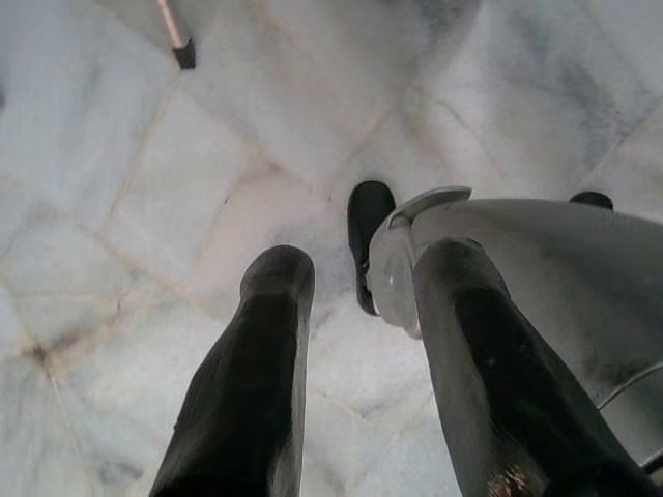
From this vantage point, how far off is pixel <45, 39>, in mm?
574

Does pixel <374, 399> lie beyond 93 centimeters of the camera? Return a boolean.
false

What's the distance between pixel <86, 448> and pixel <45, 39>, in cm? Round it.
60

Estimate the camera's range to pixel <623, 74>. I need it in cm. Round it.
55

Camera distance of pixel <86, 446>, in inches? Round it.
26

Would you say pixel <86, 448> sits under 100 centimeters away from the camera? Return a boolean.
true

